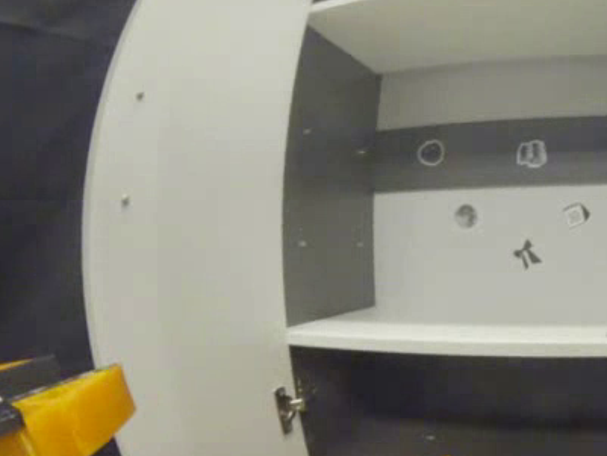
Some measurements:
**Question:** Not the pixel distance, the real one: how far is the shoe cabinet located at (509, 170) from pixel (196, 432)?
1. 58.1cm
2. 37.3cm
**Answer:** 1. 58.1cm

**Question:** Not the pixel distance, the real one: how far is pixel (389, 270) from pixel (494, 238)?
1. 54.6cm
2. 18.4cm
3. 31.7cm
4. 10.7cm
**Answer:** 2. 18.4cm

**Question:** Not the pixel distance, the real one: how far is pixel (233, 193) from pixel (224, 23)?
1. 19.8cm
2. 36.8cm
**Answer:** 1. 19.8cm

**Question:** Not the pixel distance, the real one: how far is pixel (351, 229) from pixel (368, 337)?
1. 121.4cm
2. 26.3cm
3. 12.2cm
4. 56.5cm
**Answer:** 2. 26.3cm

